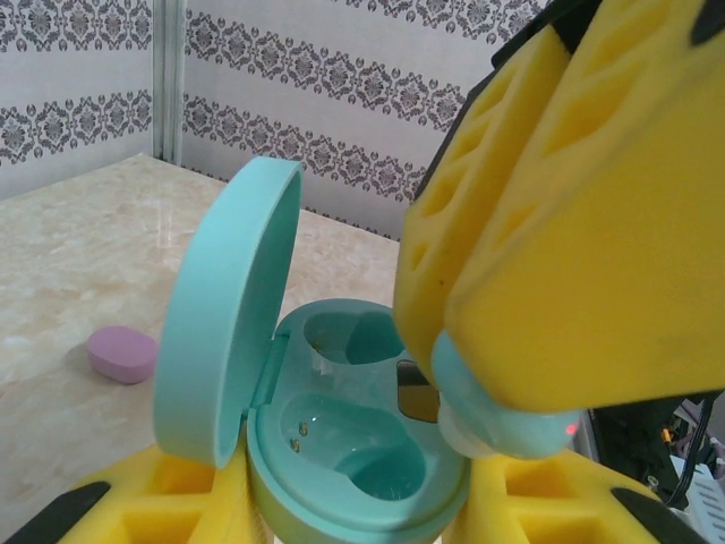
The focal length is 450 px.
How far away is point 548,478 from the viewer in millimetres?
69

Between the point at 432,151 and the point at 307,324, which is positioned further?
the point at 432,151

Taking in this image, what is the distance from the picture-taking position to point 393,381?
85 mm

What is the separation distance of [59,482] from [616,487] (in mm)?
346

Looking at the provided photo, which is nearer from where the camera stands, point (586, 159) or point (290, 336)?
point (586, 159)

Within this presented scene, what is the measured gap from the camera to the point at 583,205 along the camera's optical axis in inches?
1.58

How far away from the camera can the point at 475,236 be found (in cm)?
6.7

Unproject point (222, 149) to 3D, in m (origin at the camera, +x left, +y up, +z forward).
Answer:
(0.243, 0.233, 0.817)

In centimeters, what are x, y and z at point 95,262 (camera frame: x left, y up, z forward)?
(29.2, 1.5, 49.8)

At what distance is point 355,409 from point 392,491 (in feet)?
0.048

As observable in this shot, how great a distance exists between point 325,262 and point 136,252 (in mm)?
236

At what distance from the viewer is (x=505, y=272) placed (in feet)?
0.148

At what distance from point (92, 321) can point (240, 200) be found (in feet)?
1.407

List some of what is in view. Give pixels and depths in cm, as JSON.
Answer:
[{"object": "pink oval case", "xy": [122, 355], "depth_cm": 36.6}, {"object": "marble table", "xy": [68, 261], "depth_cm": 48.6}, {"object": "light blue charging case", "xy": [363, 455], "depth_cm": 7.6}]

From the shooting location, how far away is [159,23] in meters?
0.718

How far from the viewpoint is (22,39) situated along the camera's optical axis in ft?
1.749

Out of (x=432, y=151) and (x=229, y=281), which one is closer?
(x=229, y=281)

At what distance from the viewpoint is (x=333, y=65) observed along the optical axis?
2.291ft
